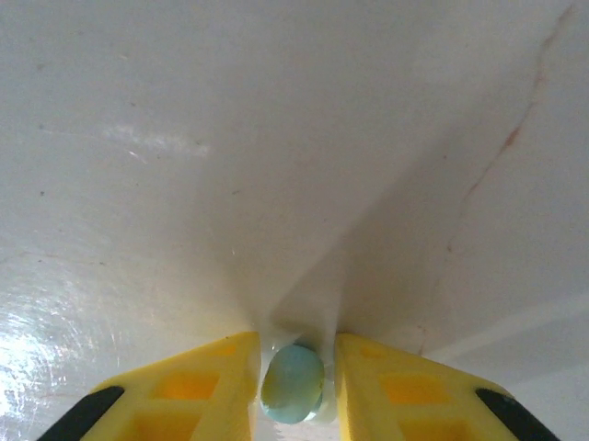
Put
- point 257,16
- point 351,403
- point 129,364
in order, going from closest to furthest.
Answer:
point 257,16 < point 351,403 < point 129,364

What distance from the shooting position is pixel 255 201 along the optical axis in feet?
0.223

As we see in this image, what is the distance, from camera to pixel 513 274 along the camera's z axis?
0.072 metres

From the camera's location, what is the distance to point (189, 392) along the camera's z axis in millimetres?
70

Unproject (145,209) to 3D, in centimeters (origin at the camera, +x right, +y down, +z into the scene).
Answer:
(-2.9, -0.2, 7.2)

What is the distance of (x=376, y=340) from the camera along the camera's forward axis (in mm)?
88

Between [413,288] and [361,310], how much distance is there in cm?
1.3

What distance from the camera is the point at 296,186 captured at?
0.214 feet

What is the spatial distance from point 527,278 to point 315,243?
0.143 ft

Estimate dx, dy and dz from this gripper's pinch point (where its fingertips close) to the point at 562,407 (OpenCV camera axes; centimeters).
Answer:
(7.2, 1.7, 0.3)

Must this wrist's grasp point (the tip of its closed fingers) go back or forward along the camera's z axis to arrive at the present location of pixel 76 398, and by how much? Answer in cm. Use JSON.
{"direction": "forward", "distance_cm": 2.9}

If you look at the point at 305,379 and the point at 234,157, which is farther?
the point at 305,379

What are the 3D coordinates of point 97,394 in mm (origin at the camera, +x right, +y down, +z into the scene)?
(-33, 30, 61)

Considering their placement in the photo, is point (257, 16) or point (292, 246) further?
point (292, 246)

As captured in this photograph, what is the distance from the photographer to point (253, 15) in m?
0.050

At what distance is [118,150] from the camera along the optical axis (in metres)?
0.064

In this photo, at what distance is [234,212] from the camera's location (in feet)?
0.230

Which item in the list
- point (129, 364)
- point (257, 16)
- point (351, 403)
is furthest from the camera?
point (129, 364)

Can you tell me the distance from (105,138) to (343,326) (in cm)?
6.5

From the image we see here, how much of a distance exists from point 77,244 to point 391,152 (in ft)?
0.227

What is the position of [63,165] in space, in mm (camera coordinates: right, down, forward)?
(-43, -10, 67)

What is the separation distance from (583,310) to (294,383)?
0.065m

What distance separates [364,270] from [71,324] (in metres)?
0.081

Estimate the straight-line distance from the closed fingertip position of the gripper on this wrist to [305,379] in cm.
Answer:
0.9

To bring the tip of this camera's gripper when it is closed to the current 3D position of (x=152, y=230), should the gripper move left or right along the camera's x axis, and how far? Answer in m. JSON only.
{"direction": "left", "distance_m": 0.031}

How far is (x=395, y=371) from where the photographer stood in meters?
0.070

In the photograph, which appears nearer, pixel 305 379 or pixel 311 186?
pixel 311 186
